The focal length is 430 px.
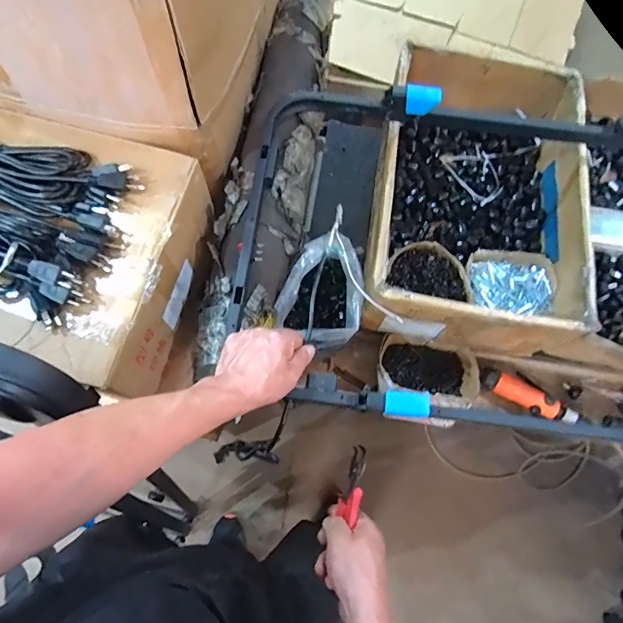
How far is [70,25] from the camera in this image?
1.559 feet

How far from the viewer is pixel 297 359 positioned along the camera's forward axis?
0.54 metres

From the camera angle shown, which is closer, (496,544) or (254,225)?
(254,225)

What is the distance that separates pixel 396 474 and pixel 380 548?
2.969 ft

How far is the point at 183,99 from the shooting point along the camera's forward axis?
1.792ft

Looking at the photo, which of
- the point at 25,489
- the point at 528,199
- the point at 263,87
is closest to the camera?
the point at 25,489

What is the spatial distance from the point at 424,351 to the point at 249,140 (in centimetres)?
48.0

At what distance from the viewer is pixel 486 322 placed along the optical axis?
2.200 ft

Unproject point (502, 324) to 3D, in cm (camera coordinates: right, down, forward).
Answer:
(29.6, 2.0, 66.2)

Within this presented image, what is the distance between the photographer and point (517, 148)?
89.6 cm

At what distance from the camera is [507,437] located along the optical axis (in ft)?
4.51

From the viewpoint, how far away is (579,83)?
78.5 cm

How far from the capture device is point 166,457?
1.369 ft

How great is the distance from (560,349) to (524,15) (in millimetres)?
1926

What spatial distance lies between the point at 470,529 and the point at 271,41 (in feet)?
4.55

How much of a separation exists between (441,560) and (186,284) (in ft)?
3.83

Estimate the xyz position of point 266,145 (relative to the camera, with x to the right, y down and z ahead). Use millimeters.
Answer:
(-68, -253, 651)

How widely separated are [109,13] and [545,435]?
1.48m

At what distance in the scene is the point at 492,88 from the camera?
0.84m

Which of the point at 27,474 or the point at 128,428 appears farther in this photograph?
the point at 128,428

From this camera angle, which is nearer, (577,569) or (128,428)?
(128,428)

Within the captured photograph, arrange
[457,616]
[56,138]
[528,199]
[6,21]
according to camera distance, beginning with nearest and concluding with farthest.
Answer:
[6,21] → [56,138] → [528,199] → [457,616]

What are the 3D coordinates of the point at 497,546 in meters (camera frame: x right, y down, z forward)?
(0.558, 0.706, 1.287)
